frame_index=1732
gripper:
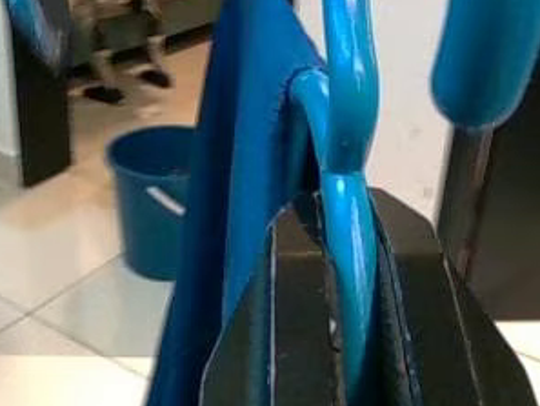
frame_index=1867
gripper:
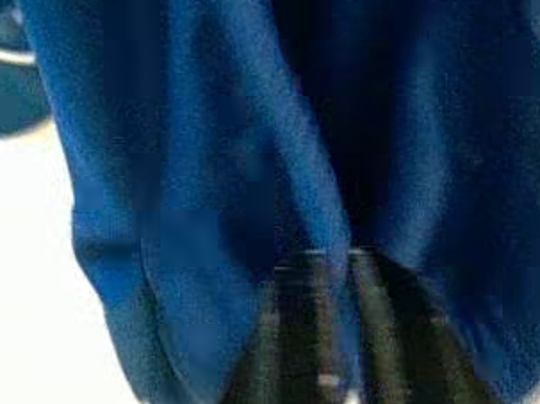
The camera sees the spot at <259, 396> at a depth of 8.2cm.
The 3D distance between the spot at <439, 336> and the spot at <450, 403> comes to 1.0cm.
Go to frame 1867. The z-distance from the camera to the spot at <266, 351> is 8.8cm.
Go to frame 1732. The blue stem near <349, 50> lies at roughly 8.4cm from the camera.
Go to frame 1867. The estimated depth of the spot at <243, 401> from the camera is 8.2cm.
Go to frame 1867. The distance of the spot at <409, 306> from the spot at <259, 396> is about 2.2cm.
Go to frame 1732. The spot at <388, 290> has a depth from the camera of 7.8cm.
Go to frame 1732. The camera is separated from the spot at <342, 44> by 8.4cm.
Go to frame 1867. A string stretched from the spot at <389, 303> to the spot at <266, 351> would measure 1.6cm.
